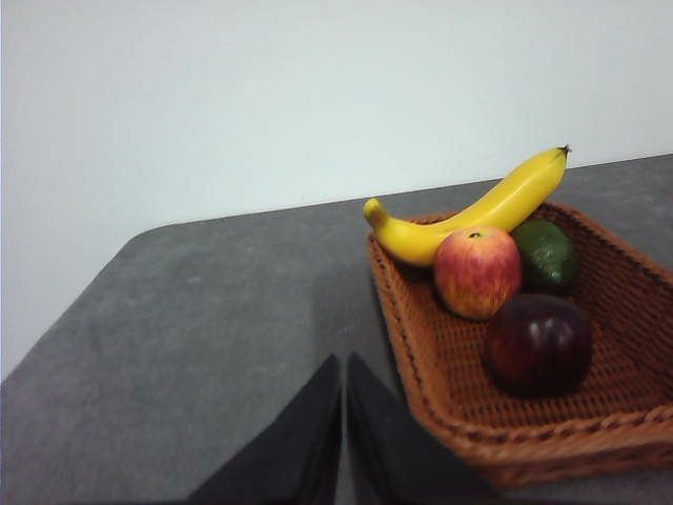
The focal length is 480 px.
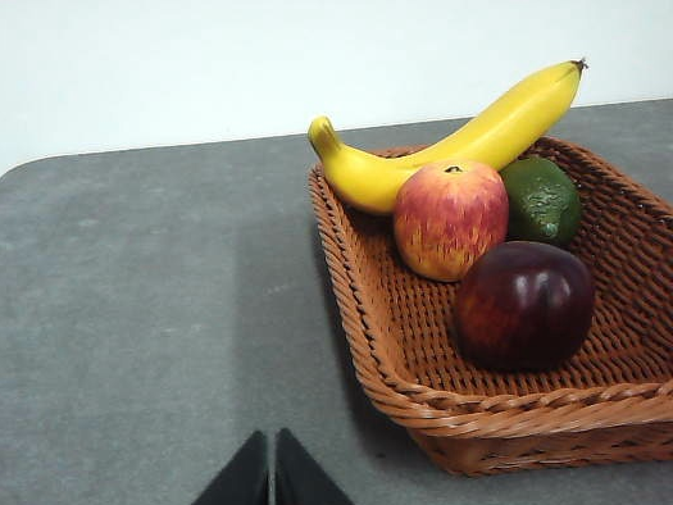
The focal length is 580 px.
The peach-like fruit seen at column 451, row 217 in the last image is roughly 0.068 metres across.
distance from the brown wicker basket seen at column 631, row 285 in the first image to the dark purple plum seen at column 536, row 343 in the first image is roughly 0.114 metres
